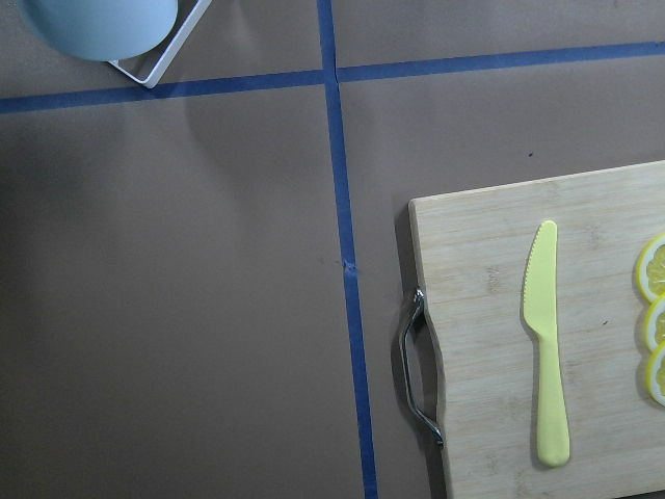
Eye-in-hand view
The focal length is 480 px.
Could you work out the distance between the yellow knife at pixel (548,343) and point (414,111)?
18.8 cm
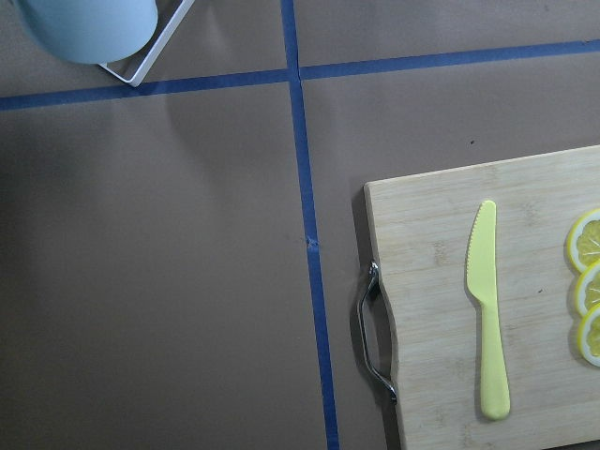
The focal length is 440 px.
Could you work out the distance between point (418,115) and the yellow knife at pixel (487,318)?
17.0 cm
